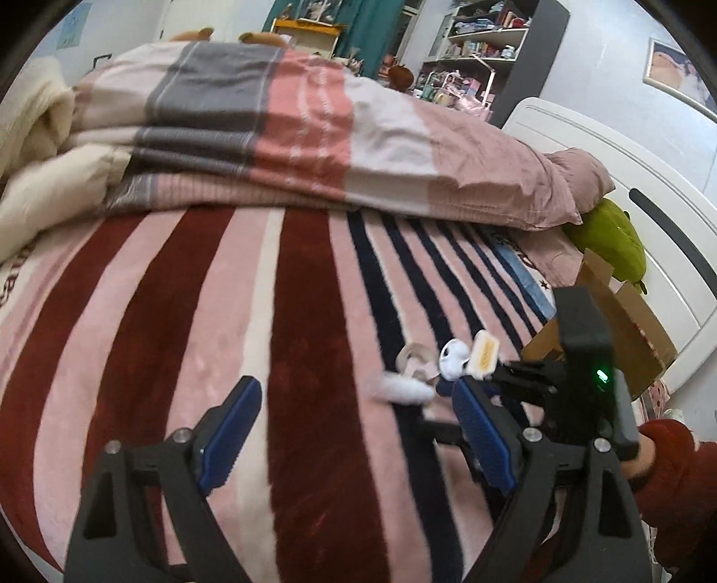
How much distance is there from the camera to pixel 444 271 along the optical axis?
0.43 meters

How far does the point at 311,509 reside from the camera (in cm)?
14.6

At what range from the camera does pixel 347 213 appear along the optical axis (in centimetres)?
47.4

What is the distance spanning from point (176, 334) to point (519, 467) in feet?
0.83

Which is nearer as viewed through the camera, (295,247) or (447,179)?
(295,247)

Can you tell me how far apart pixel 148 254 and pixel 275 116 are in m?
0.28

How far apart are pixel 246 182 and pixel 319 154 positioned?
12.4cm

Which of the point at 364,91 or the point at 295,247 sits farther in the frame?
the point at 364,91

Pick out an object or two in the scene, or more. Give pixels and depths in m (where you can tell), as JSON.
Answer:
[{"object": "box", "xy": [627, 332]}, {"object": "striped bed", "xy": [179, 314], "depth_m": 0.218}]

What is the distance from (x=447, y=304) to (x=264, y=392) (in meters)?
0.27

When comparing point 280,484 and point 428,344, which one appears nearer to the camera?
point 280,484

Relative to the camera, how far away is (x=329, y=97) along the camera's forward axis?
0.41 m

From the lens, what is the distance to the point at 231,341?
22.2 centimetres

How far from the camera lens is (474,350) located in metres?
0.30

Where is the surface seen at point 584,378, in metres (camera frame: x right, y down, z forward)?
(0.122, 0.041, 0.106)

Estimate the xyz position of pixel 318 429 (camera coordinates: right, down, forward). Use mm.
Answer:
(-29, 96, 193)

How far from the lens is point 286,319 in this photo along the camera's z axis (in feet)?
0.86

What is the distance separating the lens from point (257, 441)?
0.17 metres
